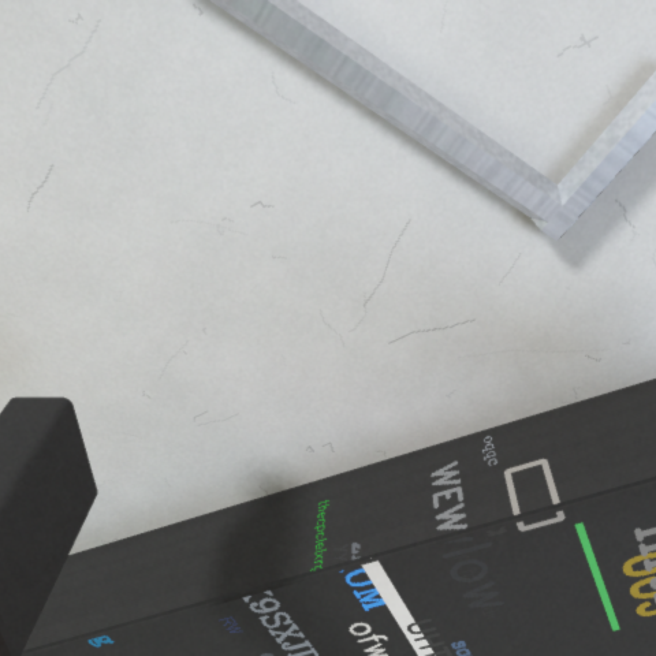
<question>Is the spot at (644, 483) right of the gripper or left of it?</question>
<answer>right</answer>
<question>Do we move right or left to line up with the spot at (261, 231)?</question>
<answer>left</answer>
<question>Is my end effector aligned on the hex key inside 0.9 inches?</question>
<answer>no</answer>
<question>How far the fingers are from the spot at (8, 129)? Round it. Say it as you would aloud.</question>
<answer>three inches</answer>
